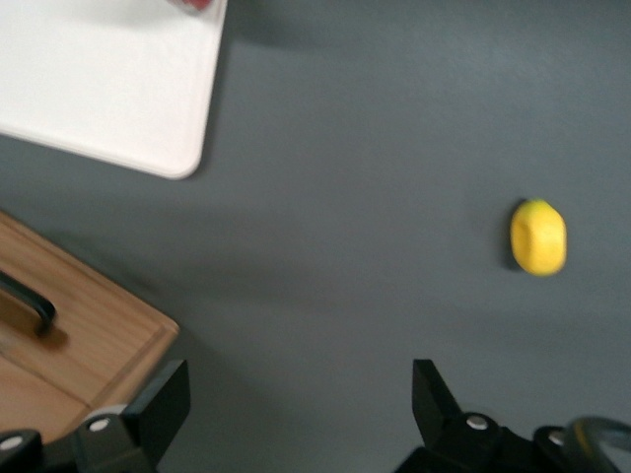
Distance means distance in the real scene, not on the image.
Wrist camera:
For the log: distance between point [357, 47] and point [43, 24]?

0.33 meters.

For the log: distance between point [455, 451] and point [177, 25]?

0.45 meters.

For the log: distance between point [388, 396] and point [383, 48]?

0.44 meters.

From the viewpoint of this shot, is point [383, 48] under 0.6 meters away?

Yes.

In this picture, how far from the camera is point [388, 396]?

0.52 meters.

